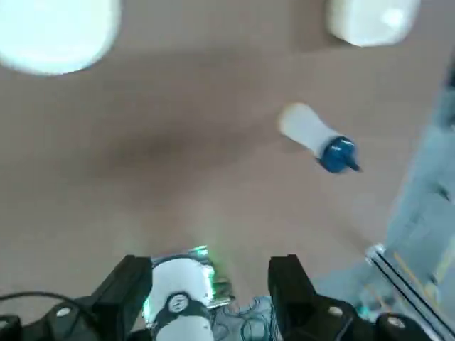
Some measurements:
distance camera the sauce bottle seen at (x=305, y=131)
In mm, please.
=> 479 mm from the camera.
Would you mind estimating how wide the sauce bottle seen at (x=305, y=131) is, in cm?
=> 4.9 cm
